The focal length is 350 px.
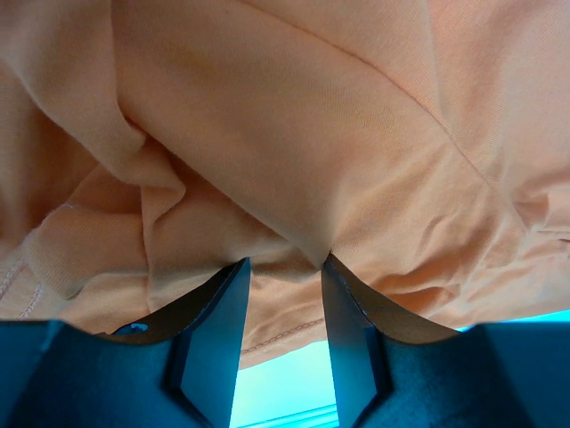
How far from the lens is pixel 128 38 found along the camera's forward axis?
0.289 ft

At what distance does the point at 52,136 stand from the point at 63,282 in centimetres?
4.7

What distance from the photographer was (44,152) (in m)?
0.100

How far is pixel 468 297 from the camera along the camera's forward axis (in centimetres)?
22.8

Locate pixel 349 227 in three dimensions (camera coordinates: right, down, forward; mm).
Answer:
(26, 3, 146)

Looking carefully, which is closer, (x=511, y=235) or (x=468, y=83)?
(x=468, y=83)

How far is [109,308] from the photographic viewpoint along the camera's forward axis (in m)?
0.137

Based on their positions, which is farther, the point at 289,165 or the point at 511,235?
the point at 511,235

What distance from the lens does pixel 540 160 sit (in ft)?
0.535

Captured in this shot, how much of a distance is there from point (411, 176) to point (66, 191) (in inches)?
4.97

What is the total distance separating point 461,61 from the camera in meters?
0.120

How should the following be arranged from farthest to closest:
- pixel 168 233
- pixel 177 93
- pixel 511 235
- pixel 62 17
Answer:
1. pixel 511 235
2. pixel 168 233
3. pixel 177 93
4. pixel 62 17

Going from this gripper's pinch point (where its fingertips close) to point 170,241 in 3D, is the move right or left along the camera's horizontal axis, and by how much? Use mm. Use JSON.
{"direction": "left", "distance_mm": 39}

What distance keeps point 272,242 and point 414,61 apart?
0.259ft

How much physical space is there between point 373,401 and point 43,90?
98 millimetres

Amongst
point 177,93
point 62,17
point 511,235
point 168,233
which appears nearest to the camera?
point 62,17

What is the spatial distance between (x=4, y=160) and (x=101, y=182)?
0.025 metres

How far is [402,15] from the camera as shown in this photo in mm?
101

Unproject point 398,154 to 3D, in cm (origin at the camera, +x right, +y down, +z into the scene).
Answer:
(4.2, -2.4, 13.2)

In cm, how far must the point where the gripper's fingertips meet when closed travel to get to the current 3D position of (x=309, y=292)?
2.8

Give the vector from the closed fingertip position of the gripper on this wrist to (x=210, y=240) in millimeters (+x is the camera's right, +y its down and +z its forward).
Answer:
(-26, -10, -25)

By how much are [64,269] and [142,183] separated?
0.039 metres

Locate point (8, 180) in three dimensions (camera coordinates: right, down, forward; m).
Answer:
(-0.080, -0.011, 0.099)

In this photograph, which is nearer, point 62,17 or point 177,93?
point 62,17

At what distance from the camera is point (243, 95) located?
0.337 feet

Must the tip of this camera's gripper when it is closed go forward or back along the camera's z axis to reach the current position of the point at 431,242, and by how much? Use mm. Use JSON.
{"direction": "forward", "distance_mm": 28}

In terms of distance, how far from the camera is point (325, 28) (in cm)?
9.9
